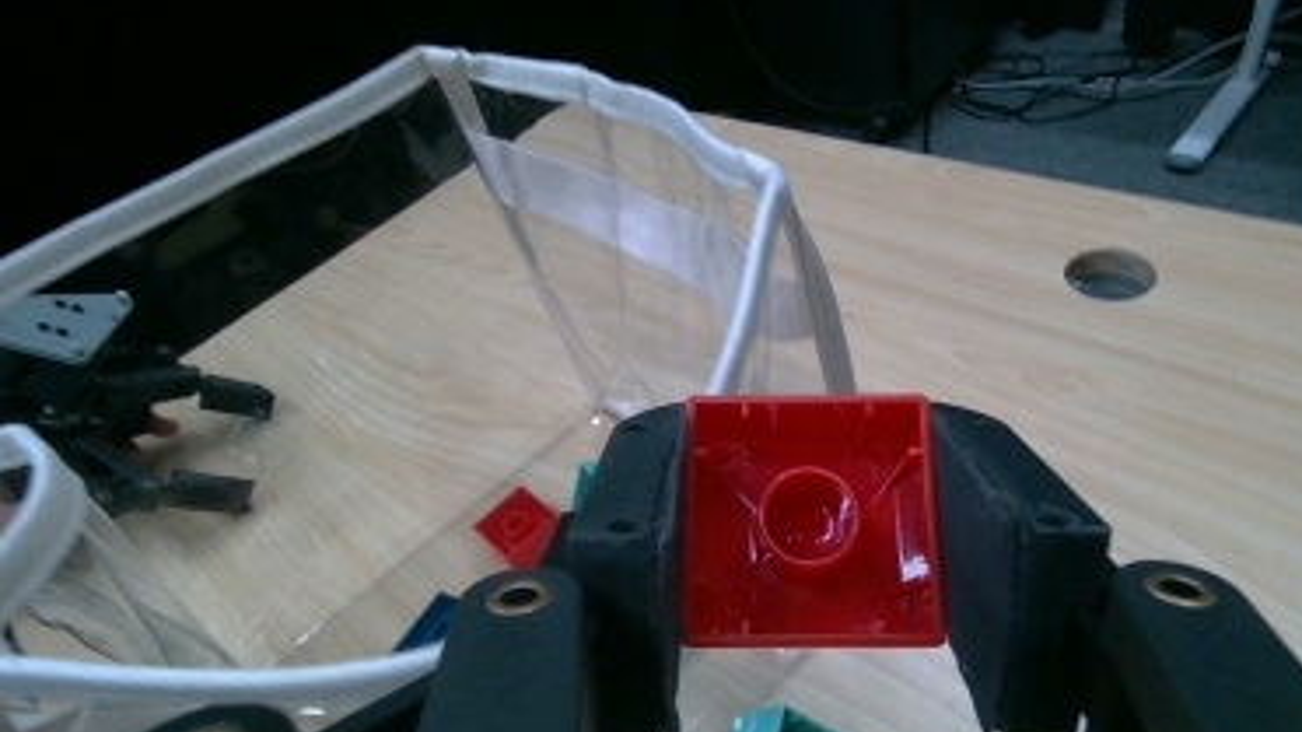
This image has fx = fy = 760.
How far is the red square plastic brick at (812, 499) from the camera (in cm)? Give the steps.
True size ≈ 3.3 cm
Opposite edges: (812, 397), (812, 646)
Apparent size = 646 - 397 = 249 px
Distance from the camera = focal length × true size / apparent size = 760 × 3.3 / 249 = 10.1 cm
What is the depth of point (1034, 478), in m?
0.082
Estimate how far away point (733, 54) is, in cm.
178.3
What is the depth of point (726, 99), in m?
1.884
